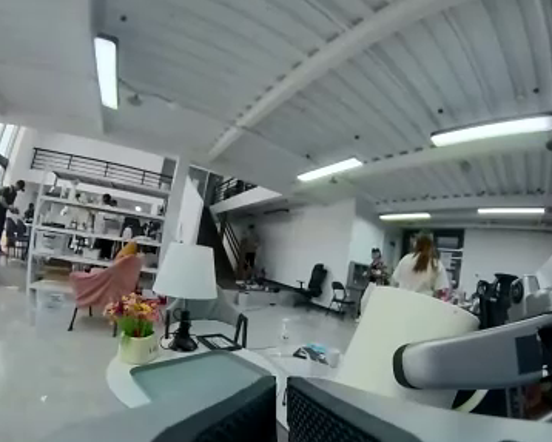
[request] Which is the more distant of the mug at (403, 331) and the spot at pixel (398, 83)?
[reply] The spot at pixel (398, 83)
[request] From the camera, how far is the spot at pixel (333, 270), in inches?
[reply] 206.0 in
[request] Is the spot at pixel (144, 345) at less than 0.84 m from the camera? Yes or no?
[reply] Yes
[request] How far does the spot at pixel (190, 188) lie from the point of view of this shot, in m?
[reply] 5.987 m
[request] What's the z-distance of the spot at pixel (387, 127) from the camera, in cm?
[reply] 280.5 cm
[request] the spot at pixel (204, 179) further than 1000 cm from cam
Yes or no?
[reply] No
